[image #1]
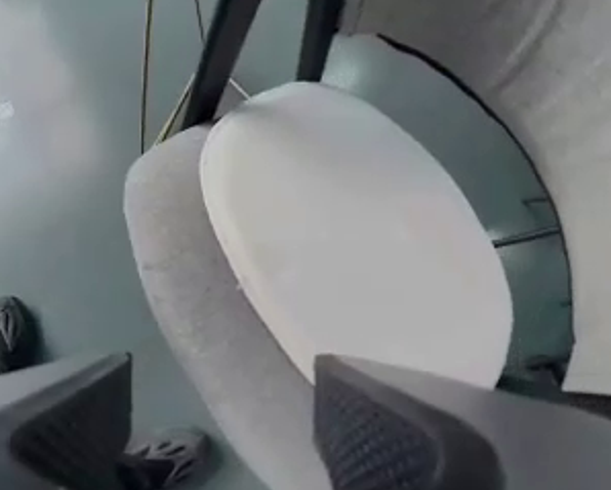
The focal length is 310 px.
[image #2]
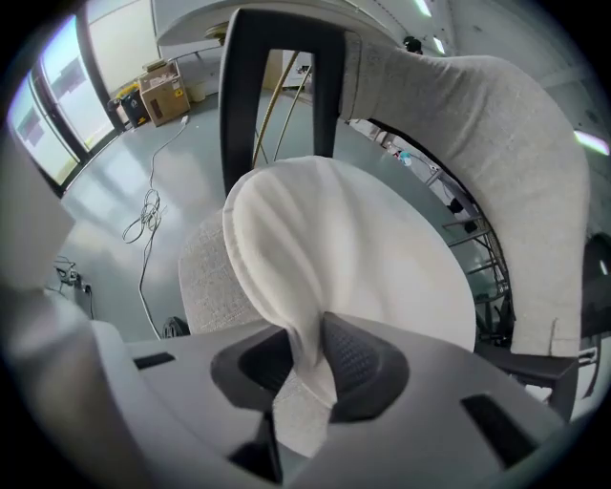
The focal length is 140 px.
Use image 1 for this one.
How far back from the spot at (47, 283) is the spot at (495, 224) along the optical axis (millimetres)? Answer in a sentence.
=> The difference in camera distance, the spot at (495, 224) minus the spot at (47, 283), is 510 millimeters.
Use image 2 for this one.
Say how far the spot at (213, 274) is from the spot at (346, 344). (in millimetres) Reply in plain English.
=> Straight-line distance, the spot at (213, 274) to the spot at (346, 344): 134 millimeters.
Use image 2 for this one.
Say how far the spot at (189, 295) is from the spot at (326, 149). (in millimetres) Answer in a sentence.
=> The spot at (326, 149) lies at a distance from the spot at (189, 295) of about 252 millimeters.
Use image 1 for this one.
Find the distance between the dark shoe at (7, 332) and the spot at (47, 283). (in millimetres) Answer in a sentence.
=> In the real scene, the dark shoe at (7, 332) and the spot at (47, 283) are separated by 150 millimeters, point to point.
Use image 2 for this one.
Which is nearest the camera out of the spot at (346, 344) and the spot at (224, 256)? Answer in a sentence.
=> Of the spot at (224, 256) and the spot at (346, 344), the one nearer the lens is the spot at (346, 344).
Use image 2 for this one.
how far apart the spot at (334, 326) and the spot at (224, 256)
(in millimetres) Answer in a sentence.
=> The direct distance between the spot at (334, 326) and the spot at (224, 256) works out to 123 millimeters.
